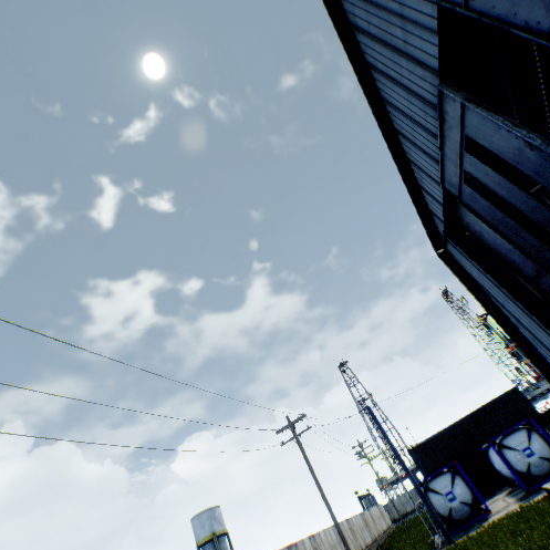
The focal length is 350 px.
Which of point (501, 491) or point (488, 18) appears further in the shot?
point (501, 491)

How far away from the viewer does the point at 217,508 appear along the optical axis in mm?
46168

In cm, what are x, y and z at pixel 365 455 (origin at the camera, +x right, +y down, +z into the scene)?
(1022, 2032, 3849)

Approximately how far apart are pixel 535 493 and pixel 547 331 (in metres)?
10.3

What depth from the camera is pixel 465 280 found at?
59.7ft

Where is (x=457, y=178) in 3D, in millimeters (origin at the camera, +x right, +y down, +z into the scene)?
(6666, -3451, 12977)

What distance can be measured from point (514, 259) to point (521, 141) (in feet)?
21.6

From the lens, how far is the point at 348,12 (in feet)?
44.0

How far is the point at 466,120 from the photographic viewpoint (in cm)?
1058

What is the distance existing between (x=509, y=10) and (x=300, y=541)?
93.9ft

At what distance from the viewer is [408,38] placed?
11051mm

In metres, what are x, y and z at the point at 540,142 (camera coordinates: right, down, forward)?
(6.38, -3.15, 8.57)

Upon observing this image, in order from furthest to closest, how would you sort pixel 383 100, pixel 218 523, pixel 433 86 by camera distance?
pixel 218 523 > pixel 383 100 > pixel 433 86

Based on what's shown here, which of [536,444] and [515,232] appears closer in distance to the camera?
[515,232]

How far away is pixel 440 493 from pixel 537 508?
766cm

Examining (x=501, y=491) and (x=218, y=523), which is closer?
(x=501, y=491)

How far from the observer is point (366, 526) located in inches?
1494

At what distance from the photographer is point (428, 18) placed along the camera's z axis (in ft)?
32.1

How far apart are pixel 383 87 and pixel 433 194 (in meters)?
4.98

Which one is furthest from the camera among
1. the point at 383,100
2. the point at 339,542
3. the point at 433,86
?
the point at 339,542

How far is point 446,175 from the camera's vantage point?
13.6 metres

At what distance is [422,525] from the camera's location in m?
31.2

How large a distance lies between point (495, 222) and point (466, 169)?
216 cm
